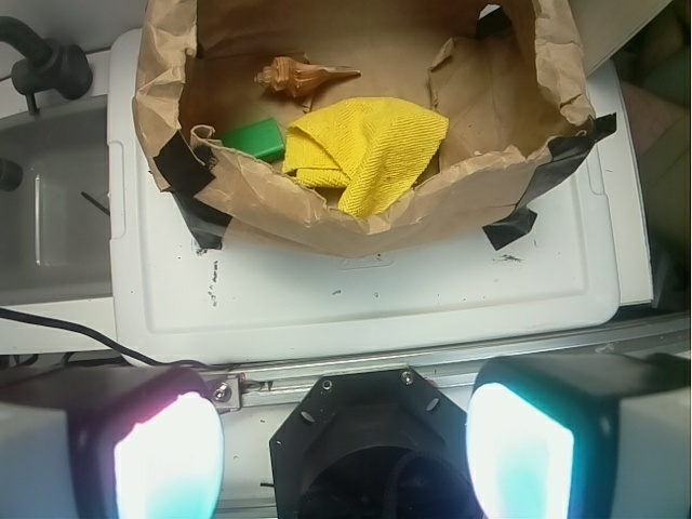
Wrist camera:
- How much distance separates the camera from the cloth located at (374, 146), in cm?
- Close to 24.7 centimetres.
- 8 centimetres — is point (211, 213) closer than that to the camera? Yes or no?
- no
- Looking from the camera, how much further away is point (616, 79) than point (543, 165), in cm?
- About 12.8 centimetres further away.
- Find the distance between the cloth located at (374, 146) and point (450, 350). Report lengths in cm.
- Looks like 16.6 centimetres.
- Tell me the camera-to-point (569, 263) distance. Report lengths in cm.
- The depth is 28.0 centimetres.
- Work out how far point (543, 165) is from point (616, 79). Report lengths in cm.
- Roughly 23.5 centimetres in a straight line.
